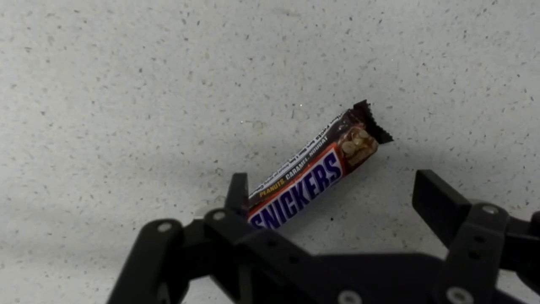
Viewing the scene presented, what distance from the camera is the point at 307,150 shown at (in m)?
0.21

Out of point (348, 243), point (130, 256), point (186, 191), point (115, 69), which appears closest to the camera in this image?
point (130, 256)

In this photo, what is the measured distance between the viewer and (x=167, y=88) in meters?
0.20

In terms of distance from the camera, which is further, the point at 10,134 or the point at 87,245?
the point at 87,245

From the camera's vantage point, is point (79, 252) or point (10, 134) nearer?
point (10, 134)

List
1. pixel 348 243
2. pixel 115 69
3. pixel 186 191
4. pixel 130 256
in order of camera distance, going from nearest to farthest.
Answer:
pixel 130 256 < pixel 115 69 < pixel 186 191 < pixel 348 243

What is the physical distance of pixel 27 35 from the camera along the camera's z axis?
0.18m

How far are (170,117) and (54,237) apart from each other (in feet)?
0.41

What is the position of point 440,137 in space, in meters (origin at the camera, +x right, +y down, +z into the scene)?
(0.118, -0.008, 0.217)

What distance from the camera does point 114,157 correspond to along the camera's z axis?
20.7 cm

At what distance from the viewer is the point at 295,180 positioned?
197 millimetres

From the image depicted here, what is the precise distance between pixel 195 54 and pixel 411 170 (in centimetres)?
16.9

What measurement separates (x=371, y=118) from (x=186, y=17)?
4.99 inches

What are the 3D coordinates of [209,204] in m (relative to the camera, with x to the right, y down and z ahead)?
(-0.045, 0.041, 0.222)

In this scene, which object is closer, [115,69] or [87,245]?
[115,69]

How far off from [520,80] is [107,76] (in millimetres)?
270

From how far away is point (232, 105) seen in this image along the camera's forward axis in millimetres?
202

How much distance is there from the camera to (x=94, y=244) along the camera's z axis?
0.740ft

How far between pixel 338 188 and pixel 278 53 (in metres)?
0.10

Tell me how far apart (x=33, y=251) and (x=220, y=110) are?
6.78 inches

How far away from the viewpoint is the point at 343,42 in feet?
0.64

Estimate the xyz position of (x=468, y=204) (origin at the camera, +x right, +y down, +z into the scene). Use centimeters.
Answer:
(7.6, 2.2, 12.0)

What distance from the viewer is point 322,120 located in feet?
0.68
